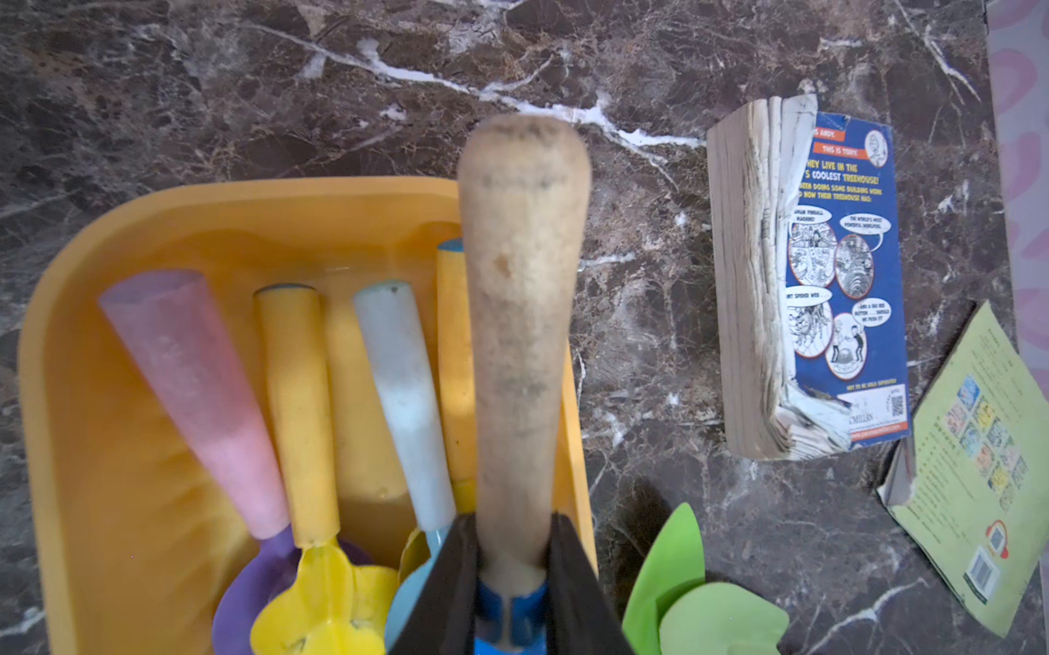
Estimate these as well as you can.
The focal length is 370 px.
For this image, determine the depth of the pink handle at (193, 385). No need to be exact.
5 in.
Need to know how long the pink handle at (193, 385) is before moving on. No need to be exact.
4 in.
